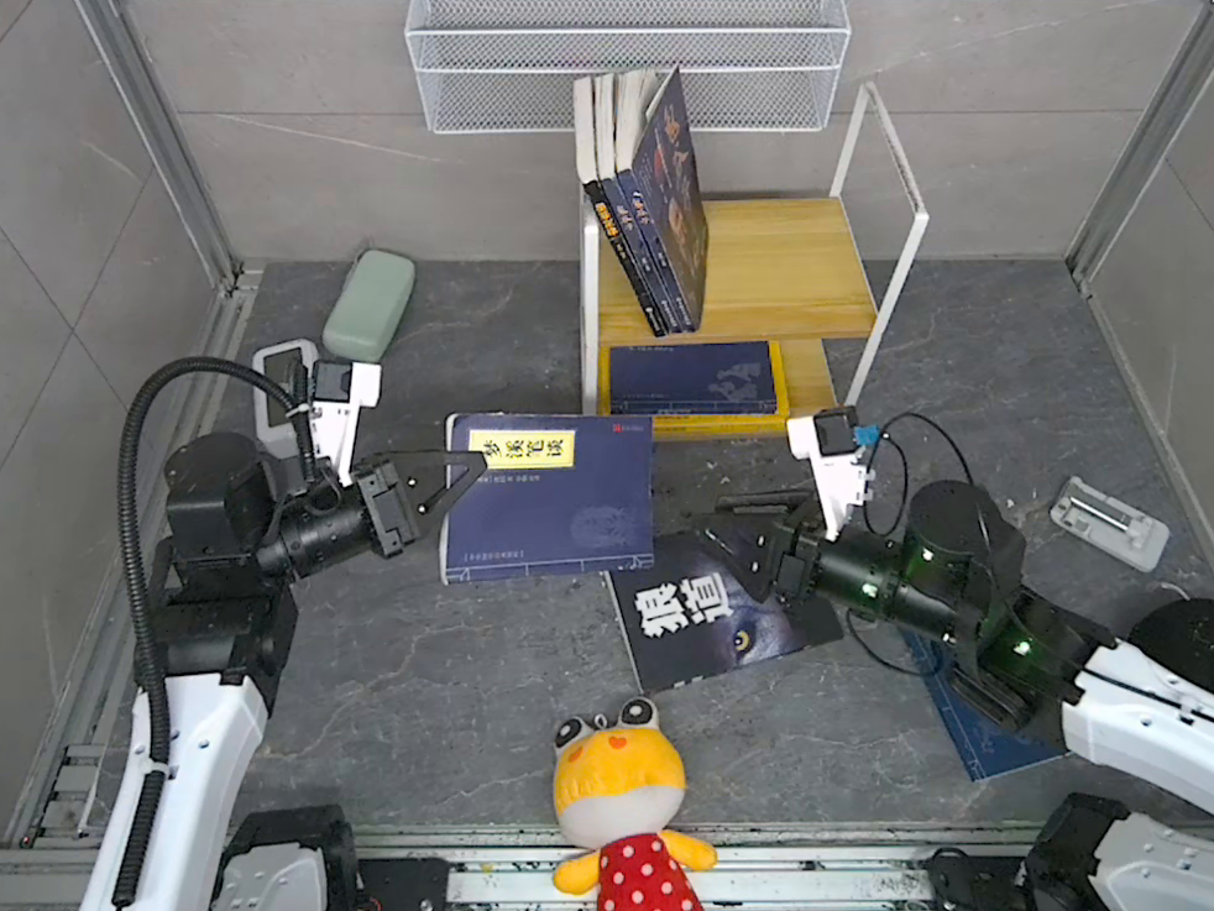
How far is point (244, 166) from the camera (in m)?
1.169
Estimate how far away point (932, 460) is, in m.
1.038
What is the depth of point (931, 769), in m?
0.825
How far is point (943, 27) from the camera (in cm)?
101.8
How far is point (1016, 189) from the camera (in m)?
1.180
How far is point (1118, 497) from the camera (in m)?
1.001
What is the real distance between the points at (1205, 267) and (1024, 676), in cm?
70.0
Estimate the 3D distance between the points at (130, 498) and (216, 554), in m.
0.066
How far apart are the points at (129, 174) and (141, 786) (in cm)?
79.1
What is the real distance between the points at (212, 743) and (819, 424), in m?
0.434
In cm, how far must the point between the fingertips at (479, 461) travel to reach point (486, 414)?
3.7
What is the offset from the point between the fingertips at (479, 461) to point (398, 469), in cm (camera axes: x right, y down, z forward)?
-5.1, -0.1, -5.1
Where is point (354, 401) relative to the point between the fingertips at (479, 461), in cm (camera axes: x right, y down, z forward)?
-8.3, -5.1, -5.3
